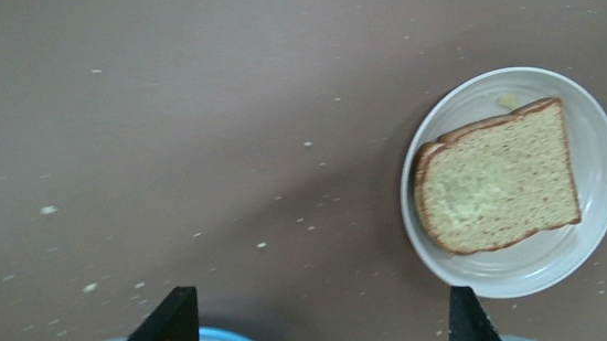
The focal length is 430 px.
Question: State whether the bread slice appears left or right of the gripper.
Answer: right

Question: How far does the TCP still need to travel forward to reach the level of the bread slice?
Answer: 7.6 inches

